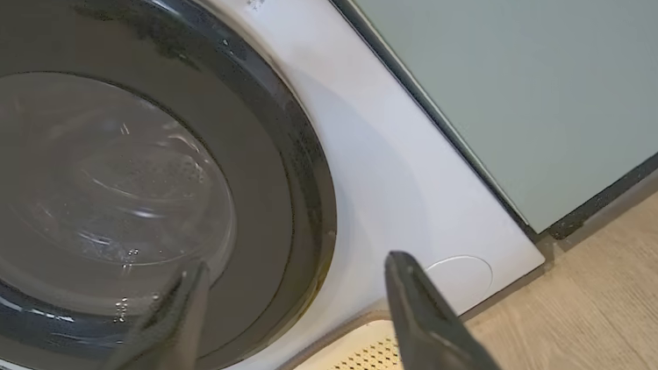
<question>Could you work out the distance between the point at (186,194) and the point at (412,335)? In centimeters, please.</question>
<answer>39.3 centimetres</answer>
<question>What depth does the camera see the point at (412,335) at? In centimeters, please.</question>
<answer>8.0 centimetres</answer>
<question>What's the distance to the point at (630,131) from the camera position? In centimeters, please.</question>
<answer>46.6 centimetres</answer>
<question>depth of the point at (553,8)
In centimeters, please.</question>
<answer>38.1 centimetres</answer>
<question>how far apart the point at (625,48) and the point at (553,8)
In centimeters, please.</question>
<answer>9.3 centimetres</answer>
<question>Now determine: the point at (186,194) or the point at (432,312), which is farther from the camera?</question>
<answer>the point at (186,194)</answer>
